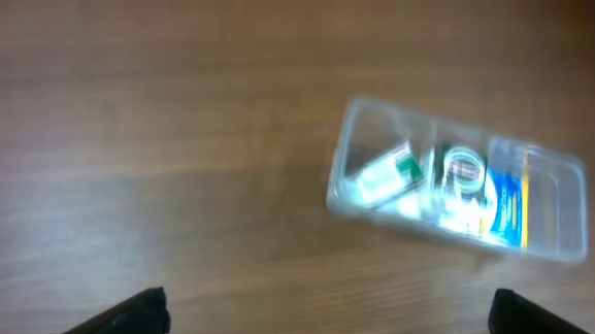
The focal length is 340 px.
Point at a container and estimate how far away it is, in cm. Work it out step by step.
Position in the image: (436, 178)
Opposite edges: (335, 152), (585, 210)
Size in pixels = sqrt((585 - 335)^2 + (210 - 152)^2) = 257 px
Real size ≈ 32.2 cm
Depth = focal length * real size / size in pixels = 340 * 32.2 / 257 = 42.6 cm
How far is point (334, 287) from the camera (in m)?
0.414
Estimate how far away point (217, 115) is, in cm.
44.3
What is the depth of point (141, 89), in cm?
43.2
